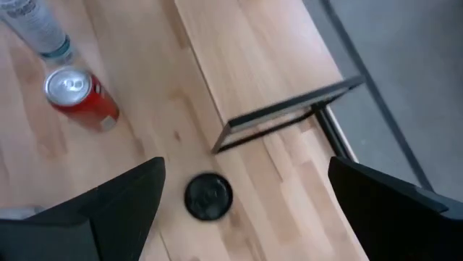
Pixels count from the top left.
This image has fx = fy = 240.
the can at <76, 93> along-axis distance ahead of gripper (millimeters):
192
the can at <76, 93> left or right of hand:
left
